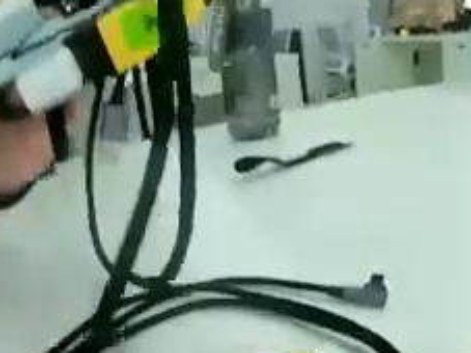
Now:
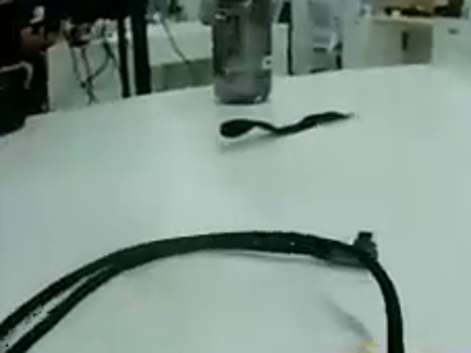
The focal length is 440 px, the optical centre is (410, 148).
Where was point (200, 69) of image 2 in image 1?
[214, 105]
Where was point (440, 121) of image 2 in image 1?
[434, 144]
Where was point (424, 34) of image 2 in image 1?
[434, 50]
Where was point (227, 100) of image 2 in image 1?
[239, 137]
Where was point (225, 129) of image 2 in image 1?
[238, 166]
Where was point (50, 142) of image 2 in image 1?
[81, 186]
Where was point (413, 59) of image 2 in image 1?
[422, 77]
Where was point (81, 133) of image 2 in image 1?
[109, 177]
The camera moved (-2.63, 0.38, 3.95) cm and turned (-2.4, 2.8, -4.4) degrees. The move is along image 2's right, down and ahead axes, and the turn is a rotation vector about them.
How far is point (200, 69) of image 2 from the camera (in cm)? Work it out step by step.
Same point in image 1: (214, 105)
Lens distortion: too large to triangulate
Depth ~ 189.1 cm
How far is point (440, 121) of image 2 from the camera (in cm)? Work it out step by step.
Same point in image 1: (434, 144)
Lens distortion: small
Without the rotation = (434, 144) rotated by (2.4, -2.8, 4.4) degrees = (413, 127)
Shift in x = 413 - 440 = -27 px
Pixels from centre = 413 - 410 = 3 px
Depth = (focal length * move right - pixels from centre * move ahead) / shift = (440 * (-2.63) - 3 * 3.95) / (-27) = (-1157.2 - 11.85) / (-27) = -1169.05 / (-27) = 43.3 cm
